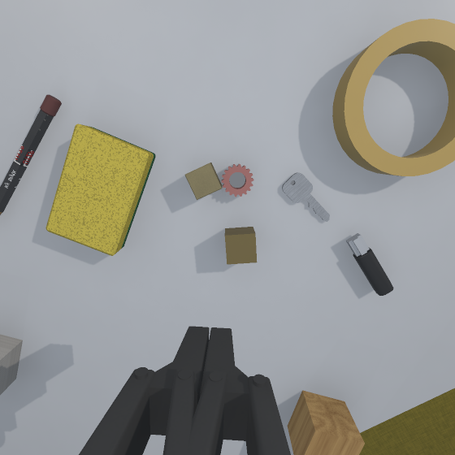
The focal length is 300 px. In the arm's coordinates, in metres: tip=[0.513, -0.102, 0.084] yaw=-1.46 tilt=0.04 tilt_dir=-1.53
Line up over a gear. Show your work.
Gear: at (246, 184)
Going straight down, the gripper lands at: (218, 259)
Error right in the picture ≈ 0.021 m
Error up in the picture ≈ 0.067 m
Picture right, in the arm's axes = (cos(yaw), sin(yaw)) = (cos(-1.46), sin(-1.46)) = (0.111, -0.994)
Picture up, in the arm's axes = (-sin(yaw), cos(yaw)) = (0.994, 0.111)
Move = error right * picture right + error up * picture up = 0.021 * (0.111, -0.994) + 0.067 * (0.994, 0.111) = (0.069, -0.013) m
New position = tip + move = (0.513, -0.102) + (0.069, -0.013) = (0.582, -0.115) m
Length of the move = sqrt(0.069^2 + (-0.013)^2) = 0.070 m
Lined up already (within 0.02 m)? 0.070 >= 0.02, so no
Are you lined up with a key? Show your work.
Key: at (303, 193)
Going straight down, the gripper lands at: (218, 259)
Error right in the picture ≈ 0.068 m
Error up in the picture ≈ 0.060 m
Picture right, in the arm's axes = (cos(yaw), sin(yaw)) = (cos(-1.46), sin(-1.46)) = (0.111, -0.994)
Picture up, in the arm's axes = (-sin(yaw), cos(yaw)) = (0.994, 0.111)
Move = error right * picture right + error up * picture up = 0.068 * (0.111, -0.994) + 0.060 * (0.994, 0.111) = (0.067, -0.061) m
New position = tip + move = (0.513, -0.102) + (0.067, -0.061) = (0.580, -0.163) m
Length of the move = sqrt(0.067^2 + (-0.061)^2) = 0.091 m
Lined up (within 0.02 m)? 0.091 >= 0.02, so no
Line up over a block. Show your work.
Block: at (240, 245)
Going straight down, the gripper lands at: (218, 259)
Error right in the picture ≈ 0.018 m
Error up in the picture ≈ 0.020 m
Picture right, in the arm's axes = (cos(yaw), sin(yaw)) = (cos(-1.46), sin(-1.46)) = (0.111, -0.994)
Picture up, in the arm's axes = (-sin(yaw), cos(yaw)) = (0.994, 0.111)
Move = error right * picture right + error up * picture up = 0.018 * (0.111, -0.994) + 0.020 * (0.994, 0.111) = (0.022, -0.016) m
New position = tip + move = (0.513, -0.102) + (0.022, -0.016) = (0.535, -0.118) m
Length of the move = sqrt(0.022^2 + (-0.016)^2) = 0.027 m
Lined up already (within 0.02 m)? 0.027 >= 0.02, so no
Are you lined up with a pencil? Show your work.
Pencil: at (28, 149)
Going straight down, the gripper lands at: (218, 259)
Error right in the picture ≈ -0.147 m
Error up in the picture ≈ 0.087 m
Picture right, in the arm's axes = (cos(yaw), sin(yaw)) = (cos(-1.46), sin(-1.46)) = (0.111, -0.994)
Picture up, in the arm's axes = (-sin(yaw), cos(yaw)) = (0.994, 0.111)
Move = error right * picture right + error up * picture up = -0.147 * (0.111, -0.994) + 0.087 * (0.994, 0.111) = (0.070, 0.156) m
New position = tip + move = (0.513, -0.102) + (0.070, 0.156) = (0.583, 0.054) m
Length of the move = sqrt(0.070^2 + 0.156^2) = 0.171 m
Lined up (within 0.02 m)? 0.171 >= 0.02, so no
